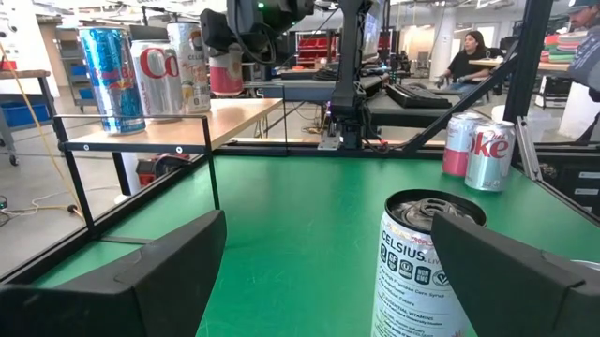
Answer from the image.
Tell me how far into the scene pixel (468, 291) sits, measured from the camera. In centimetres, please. Close to 8.8 centimeters.
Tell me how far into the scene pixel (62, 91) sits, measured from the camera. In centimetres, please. Close to 479.9 centimeters.
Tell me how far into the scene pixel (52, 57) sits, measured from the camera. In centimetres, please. Close to 463.2 centimeters.
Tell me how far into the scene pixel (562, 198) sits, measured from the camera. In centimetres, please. Close to 49.9 centimeters.
